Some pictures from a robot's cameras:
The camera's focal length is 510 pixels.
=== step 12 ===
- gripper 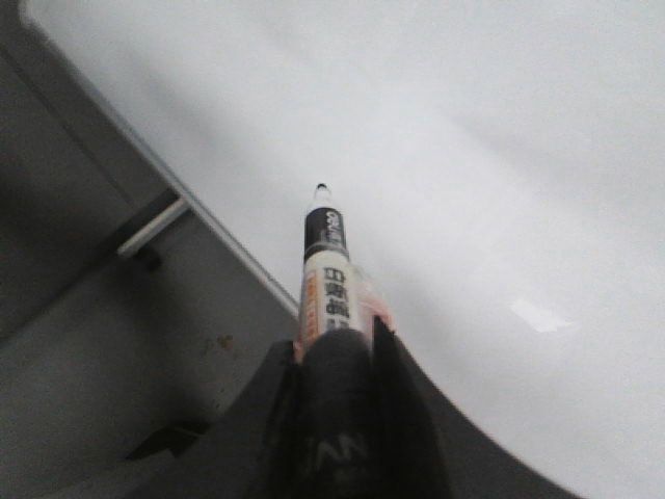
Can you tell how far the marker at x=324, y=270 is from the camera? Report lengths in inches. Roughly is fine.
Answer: 6 in
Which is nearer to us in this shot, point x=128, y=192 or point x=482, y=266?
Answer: point x=482, y=266
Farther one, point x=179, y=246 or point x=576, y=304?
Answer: point x=179, y=246
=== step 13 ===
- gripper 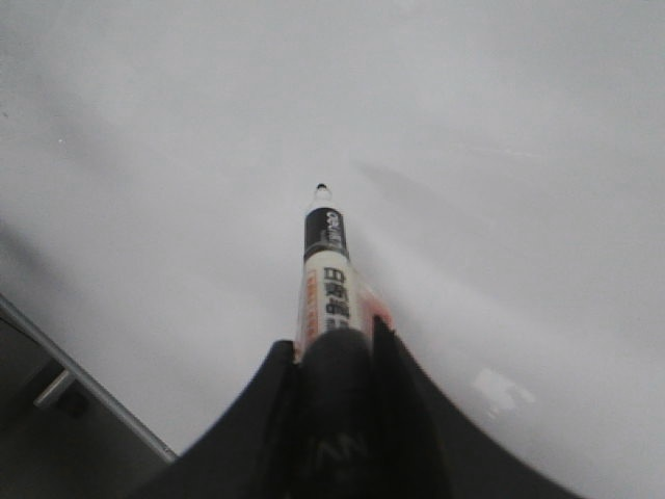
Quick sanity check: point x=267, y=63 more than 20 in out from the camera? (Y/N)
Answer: N
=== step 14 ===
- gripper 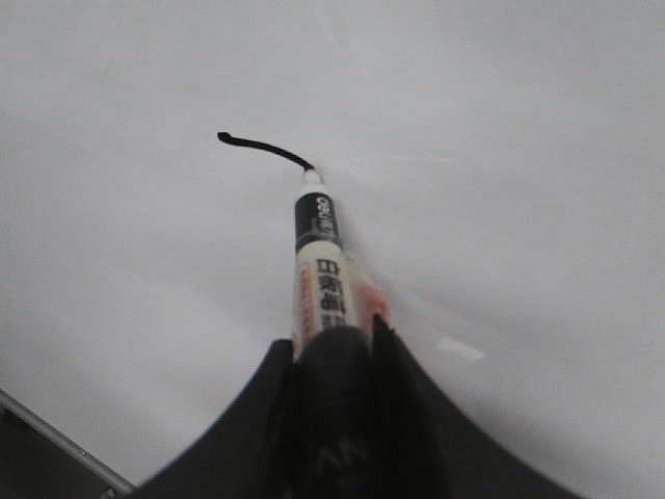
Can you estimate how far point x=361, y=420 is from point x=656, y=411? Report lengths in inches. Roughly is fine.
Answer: 6 in
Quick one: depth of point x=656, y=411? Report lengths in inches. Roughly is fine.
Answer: 7 in
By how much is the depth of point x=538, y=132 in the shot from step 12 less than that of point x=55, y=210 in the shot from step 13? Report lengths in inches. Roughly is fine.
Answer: 5 in
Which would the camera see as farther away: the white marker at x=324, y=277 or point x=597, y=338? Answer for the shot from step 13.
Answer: point x=597, y=338
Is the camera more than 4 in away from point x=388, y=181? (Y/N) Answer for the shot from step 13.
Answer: Y
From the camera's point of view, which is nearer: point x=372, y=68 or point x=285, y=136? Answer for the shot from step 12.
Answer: point x=372, y=68
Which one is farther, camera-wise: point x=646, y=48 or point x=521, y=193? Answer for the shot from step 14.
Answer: point x=521, y=193
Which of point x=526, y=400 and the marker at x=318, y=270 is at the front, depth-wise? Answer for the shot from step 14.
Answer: the marker at x=318, y=270
